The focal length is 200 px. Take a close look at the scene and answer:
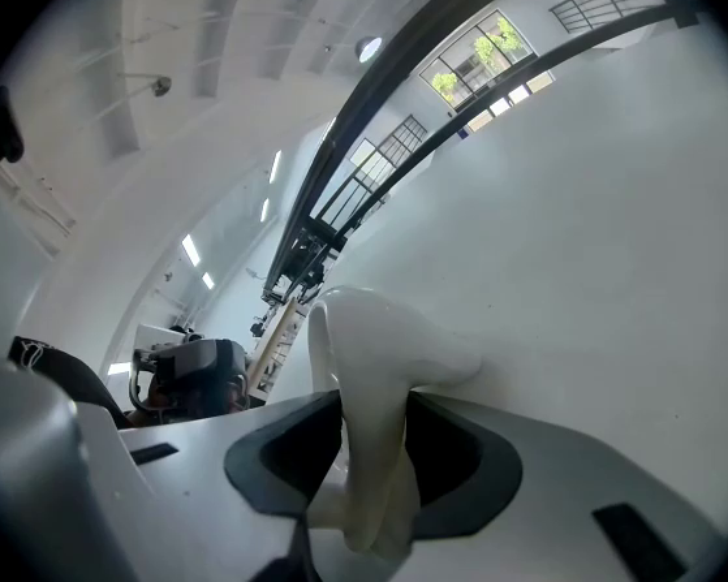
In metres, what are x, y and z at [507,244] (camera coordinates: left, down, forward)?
(-0.116, -0.040, 0.136)

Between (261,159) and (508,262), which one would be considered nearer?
(508,262)

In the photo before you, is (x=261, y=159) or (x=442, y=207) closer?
(x=442, y=207)

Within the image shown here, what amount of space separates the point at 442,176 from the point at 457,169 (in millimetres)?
41

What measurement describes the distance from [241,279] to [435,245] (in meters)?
7.357

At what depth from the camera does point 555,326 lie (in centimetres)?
7.8

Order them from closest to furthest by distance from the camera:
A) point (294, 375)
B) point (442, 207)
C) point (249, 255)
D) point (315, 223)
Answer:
point (442, 207) → point (294, 375) → point (315, 223) → point (249, 255)

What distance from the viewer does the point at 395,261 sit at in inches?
11.53

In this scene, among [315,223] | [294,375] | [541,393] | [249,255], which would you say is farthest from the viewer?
[249,255]

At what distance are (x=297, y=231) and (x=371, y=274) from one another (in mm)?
891

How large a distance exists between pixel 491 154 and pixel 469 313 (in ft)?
0.858

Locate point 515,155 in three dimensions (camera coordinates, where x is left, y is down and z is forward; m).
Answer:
(-0.185, -0.172, 0.180)

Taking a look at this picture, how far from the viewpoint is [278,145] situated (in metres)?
3.048

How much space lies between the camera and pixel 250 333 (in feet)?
19.905

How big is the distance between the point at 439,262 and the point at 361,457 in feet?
0.615

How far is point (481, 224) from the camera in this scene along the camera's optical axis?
0.577ft

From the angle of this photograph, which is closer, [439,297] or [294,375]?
[439,297]

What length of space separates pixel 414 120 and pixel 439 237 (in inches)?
333.60

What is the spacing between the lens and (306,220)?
0.998m

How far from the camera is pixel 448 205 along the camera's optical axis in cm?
25.3

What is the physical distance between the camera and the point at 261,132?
9.314 feet

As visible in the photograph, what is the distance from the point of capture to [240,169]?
259.0cm

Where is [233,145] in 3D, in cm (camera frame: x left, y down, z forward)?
(212.5, -237.4, 249.5)
